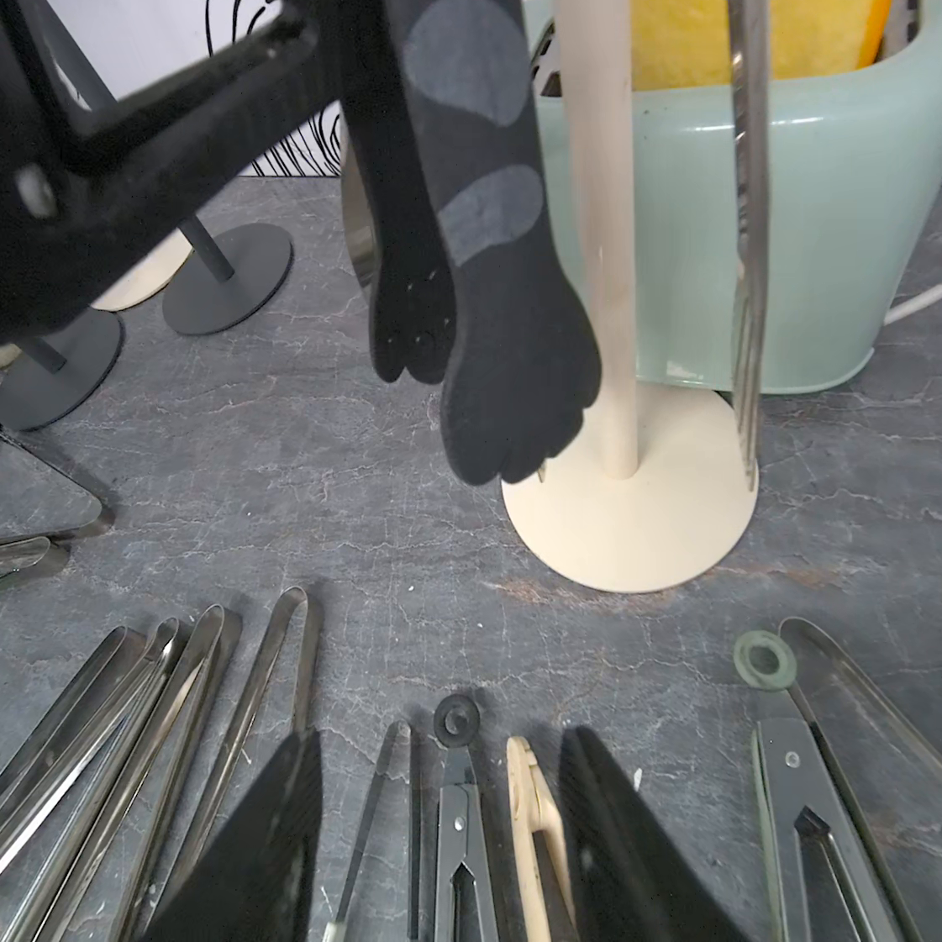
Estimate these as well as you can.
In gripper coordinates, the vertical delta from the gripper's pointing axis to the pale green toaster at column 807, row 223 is 5.7 cm up.
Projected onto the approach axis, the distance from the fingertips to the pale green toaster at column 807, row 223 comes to 18.0 cm.
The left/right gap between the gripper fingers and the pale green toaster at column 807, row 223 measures 14.9 cm right.
